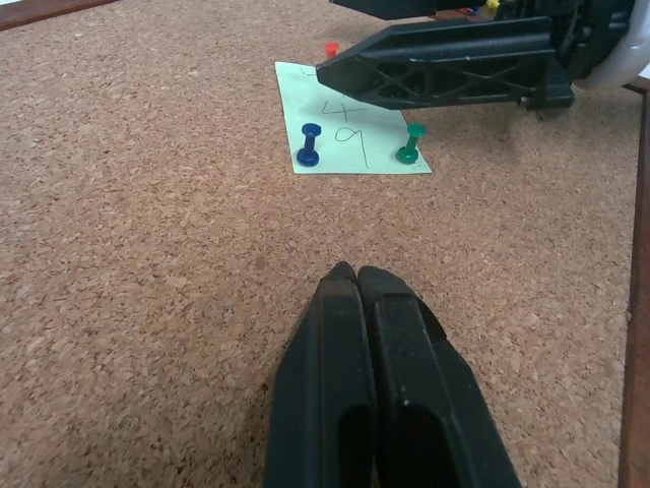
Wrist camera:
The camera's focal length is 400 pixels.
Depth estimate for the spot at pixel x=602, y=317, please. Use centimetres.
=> 11.5 centimetres
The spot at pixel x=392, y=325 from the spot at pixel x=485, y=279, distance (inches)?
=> 2.4 inches
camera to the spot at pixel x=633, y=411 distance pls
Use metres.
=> 0.096 metres
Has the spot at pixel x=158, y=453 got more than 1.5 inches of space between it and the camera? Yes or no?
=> yes
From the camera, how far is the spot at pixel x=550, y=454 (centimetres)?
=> 8.8 centimetres
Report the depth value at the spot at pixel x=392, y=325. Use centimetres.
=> 7.0 centimetres
